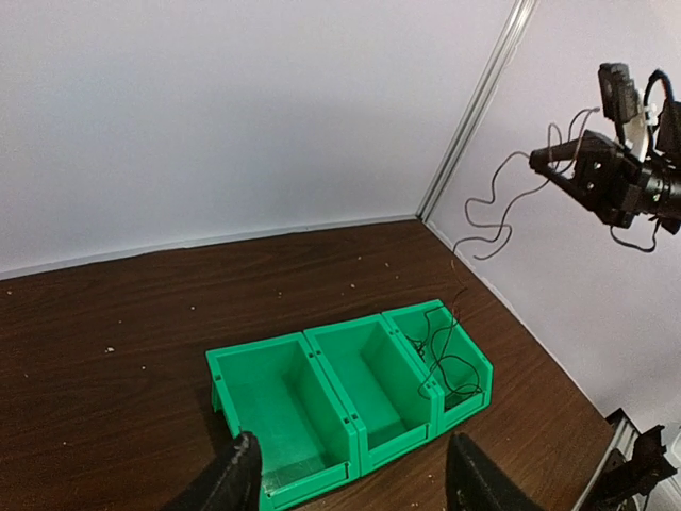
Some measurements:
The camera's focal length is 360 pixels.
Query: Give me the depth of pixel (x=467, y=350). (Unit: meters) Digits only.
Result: 0.504
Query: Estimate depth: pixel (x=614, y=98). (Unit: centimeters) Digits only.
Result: 23.3
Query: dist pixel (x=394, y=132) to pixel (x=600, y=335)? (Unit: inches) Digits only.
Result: 24.3
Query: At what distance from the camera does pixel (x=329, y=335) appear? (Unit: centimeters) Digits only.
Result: 44.6
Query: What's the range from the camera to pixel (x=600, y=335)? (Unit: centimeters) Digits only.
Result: 61.9
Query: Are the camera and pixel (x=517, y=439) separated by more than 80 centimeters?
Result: no
